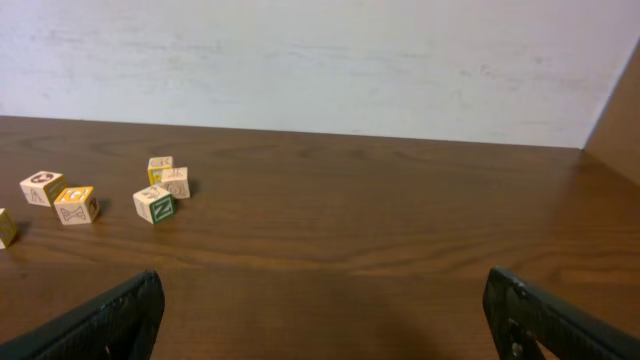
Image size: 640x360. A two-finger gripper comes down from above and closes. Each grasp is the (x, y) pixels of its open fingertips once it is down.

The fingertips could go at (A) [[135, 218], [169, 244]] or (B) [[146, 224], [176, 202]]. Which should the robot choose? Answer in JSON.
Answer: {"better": "B", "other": "finger_hits_object"}

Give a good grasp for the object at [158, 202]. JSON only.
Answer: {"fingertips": [[132, 207], [179, 214]]}

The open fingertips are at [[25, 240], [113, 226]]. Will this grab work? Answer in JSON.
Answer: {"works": false, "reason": "misses"}

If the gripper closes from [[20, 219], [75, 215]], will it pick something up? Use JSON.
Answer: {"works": false, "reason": "finger_hits_object"}

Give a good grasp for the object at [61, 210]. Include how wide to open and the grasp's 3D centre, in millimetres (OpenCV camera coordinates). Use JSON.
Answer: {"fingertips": [[54, 213], [105, 211]], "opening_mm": 52, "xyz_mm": [-266, 38, 361]}

